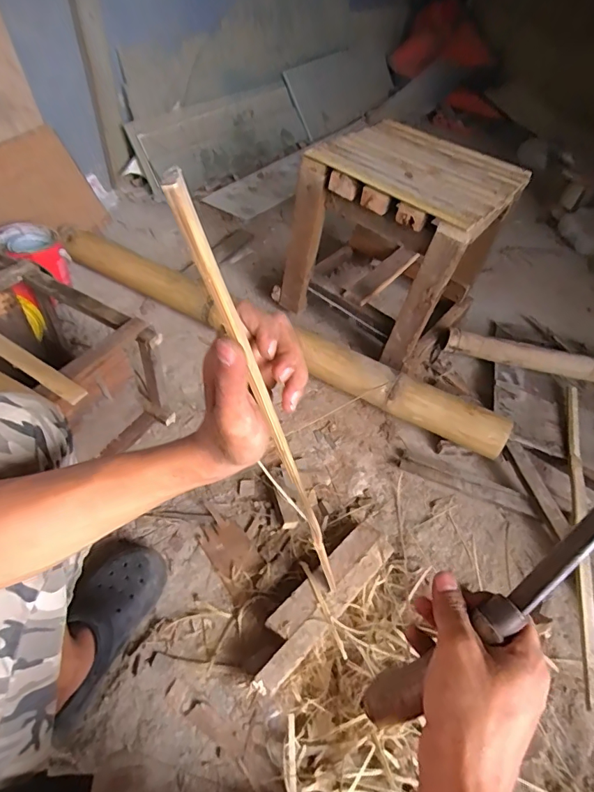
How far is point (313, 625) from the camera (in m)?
0.715
